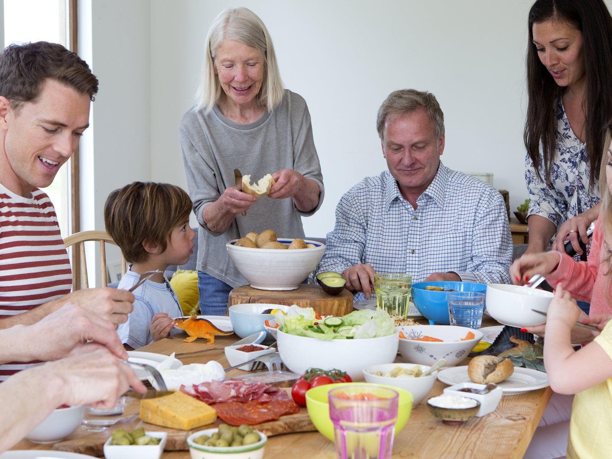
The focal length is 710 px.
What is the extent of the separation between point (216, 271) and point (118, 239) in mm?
453

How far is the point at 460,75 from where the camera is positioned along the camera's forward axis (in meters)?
5.35

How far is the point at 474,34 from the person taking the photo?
17.4ft

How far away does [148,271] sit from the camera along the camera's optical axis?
2.22 m

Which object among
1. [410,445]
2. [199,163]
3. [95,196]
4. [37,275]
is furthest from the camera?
[95,196]

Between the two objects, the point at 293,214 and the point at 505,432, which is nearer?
the point at 505,432

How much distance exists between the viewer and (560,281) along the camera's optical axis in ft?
6.47

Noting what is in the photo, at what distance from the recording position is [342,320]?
1.39m

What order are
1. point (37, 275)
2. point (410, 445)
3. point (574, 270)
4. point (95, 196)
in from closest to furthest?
point (410, 445)
point (37, 275)
point (574, 270)
point (95, 196)

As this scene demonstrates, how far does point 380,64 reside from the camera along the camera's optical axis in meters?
5.49

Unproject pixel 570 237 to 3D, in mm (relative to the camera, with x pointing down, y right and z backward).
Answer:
(26, 833, -2243)

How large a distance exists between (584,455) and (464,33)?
174 inches

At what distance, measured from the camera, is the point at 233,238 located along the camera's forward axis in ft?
8.56

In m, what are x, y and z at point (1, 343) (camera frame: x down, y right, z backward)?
(0.17, -0.46, -1.08)

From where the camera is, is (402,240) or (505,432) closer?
(505,432)

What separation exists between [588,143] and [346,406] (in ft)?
5.72

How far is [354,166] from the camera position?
18.5ft

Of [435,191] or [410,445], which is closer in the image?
[410,445]

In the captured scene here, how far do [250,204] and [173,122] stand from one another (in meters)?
3.91

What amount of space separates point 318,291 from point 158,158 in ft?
13.8

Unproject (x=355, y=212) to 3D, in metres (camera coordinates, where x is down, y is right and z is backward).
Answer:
(-0.06, 0.19, -2.71)

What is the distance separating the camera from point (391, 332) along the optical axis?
135cm

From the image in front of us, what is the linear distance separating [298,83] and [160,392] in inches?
186
